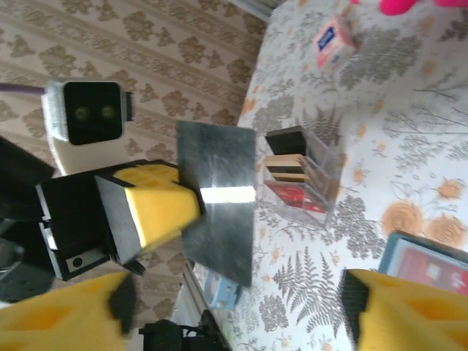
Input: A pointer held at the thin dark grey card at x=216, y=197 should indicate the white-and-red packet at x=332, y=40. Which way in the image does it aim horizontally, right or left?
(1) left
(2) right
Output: (2)
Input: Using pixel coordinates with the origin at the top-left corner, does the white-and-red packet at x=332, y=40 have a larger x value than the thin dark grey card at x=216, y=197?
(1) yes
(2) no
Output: (1)
